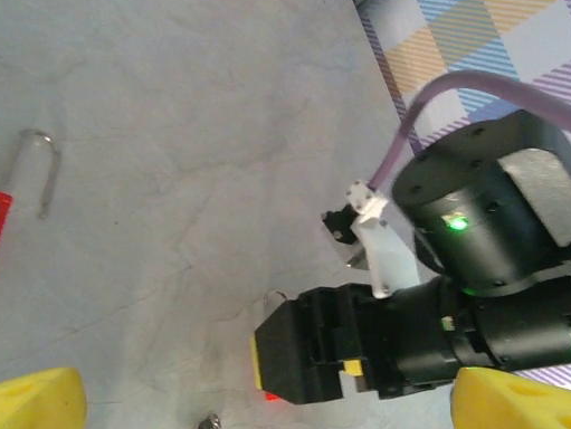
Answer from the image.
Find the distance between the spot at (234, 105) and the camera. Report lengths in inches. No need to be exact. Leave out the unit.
17
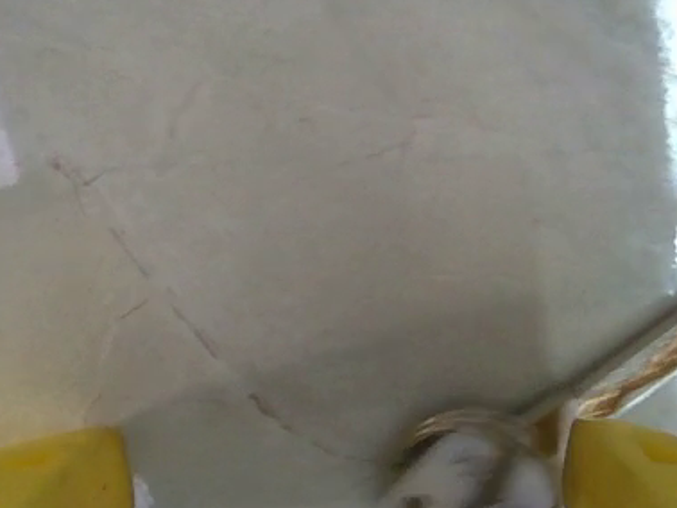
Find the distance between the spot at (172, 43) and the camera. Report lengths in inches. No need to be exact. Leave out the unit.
3
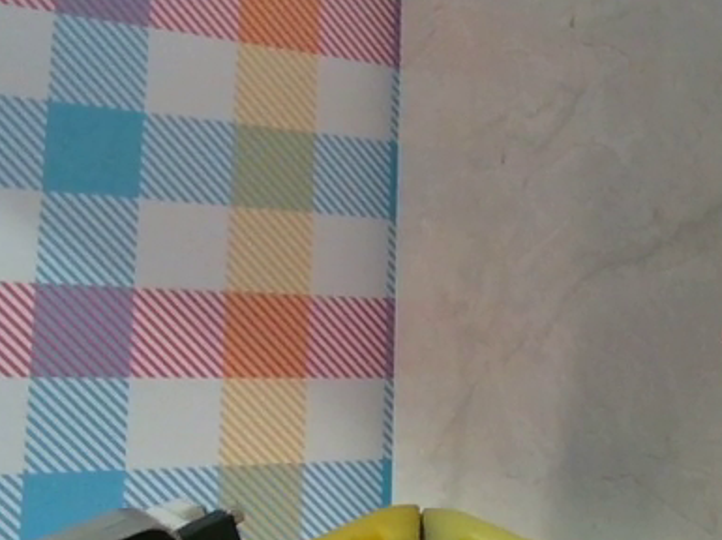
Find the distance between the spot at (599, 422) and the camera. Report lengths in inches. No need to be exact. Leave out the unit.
17
